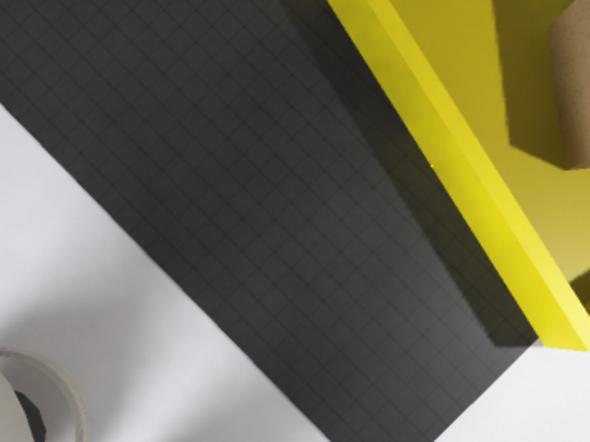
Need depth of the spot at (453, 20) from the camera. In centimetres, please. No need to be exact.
~61 centimeters
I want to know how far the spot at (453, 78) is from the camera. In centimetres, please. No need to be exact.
~61 centimeters
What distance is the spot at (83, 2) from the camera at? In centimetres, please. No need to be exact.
~60 centimeters
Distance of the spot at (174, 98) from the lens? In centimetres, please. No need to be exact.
~60 centimeters
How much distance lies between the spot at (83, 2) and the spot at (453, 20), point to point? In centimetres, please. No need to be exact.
~26 centimeters
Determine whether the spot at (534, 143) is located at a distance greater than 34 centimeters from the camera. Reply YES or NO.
YES
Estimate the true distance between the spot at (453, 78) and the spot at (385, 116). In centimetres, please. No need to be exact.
~5 centimeters
